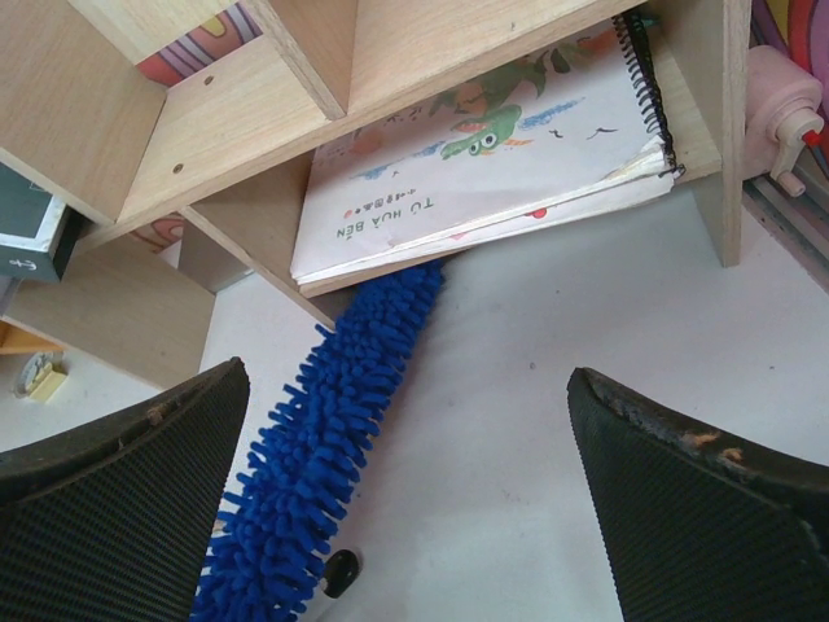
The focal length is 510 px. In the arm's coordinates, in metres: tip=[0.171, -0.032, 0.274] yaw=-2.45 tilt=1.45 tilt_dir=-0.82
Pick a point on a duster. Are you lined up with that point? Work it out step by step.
Duster: pixel (338, 429)
Where the gripper would land if lowered straight down: (586, 527)
Offset right in the image ~ -0.150 m
Offset up in the image ~ 0.065 m
Image right, in the arm's axes = (cos(yaw), sin(yaw)) = (cos(-2.45), sin(-2.45)) = (-0.770, -0.638)
Image up, in the arm's axes = (-sin(yaw), cos(yaw)) = (0.638, -0.770)
Move = offset right * image right + offset up * image up = -0.150 * (-0.770, -0.638) + 0.065 * (0.638, -0.770) = (0.157, 0.046) m
Goal = tip + move = (0.171, -0.032) + (0.157, 0.046) = (0.328, 0.014) m
Length of the move = sqrt(0.157**2 + 0.046**2) = 0.164 m
Lined up (within 0.02 m)? 0.164 >= 0.02, so no
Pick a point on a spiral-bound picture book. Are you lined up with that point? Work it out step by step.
Spiral-bound picture book: pixel (479, 156)
Where the gripper would land if lowered straight down: (586, 527)
Offset right in the image ~ -0.010 m
Offset up in the image ~ 0.231 m
Image right, in the arm's axes = (cos(yaw), sin(yaw)) = (cos(-2.45), sin(-2.45)) = (-0.770, -0.638)
Image up, in the arm's axes = (-sin(yaw), cos(yaw)) = (0.638, -0.770)
Move = offset right * image right + offset up * image up = -0.010 * (-0.770, -0.638) + 0.231 * (0.638, -0.770) = (0.155, -0.171) m
Goal = tip + move = (0.171, -0.032) + (0.155, -0.171) = (0.326, -0.203) m
Length of the move = sqrt(0.155**2 + (-0.171)**2) = 0.231 m
Lined up (within 0.02 m)? 0.231 >= 0.02, so no
